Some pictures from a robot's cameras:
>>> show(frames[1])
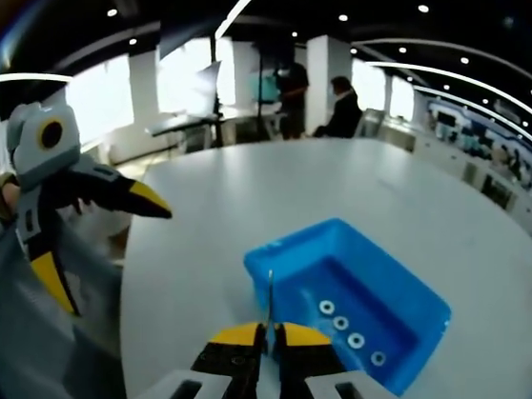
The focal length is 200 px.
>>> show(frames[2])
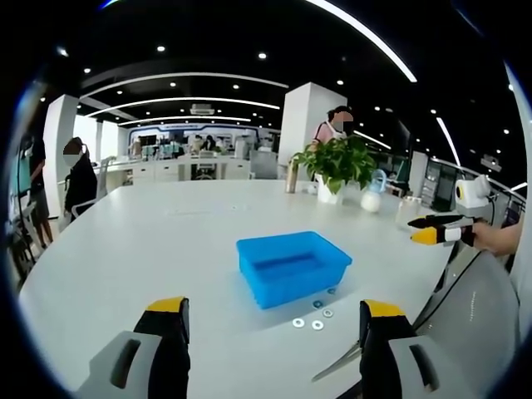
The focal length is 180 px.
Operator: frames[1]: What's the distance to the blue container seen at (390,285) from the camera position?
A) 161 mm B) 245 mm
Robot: A
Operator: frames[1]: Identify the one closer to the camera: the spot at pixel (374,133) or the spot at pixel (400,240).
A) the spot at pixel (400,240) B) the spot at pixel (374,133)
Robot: A
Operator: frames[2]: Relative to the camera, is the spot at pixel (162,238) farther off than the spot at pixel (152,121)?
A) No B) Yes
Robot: A
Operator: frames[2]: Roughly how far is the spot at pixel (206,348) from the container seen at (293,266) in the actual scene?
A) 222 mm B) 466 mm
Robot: A
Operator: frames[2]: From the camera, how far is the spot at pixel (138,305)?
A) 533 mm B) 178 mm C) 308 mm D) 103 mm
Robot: B
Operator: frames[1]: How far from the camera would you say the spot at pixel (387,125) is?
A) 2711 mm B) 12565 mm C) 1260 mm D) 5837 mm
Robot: A
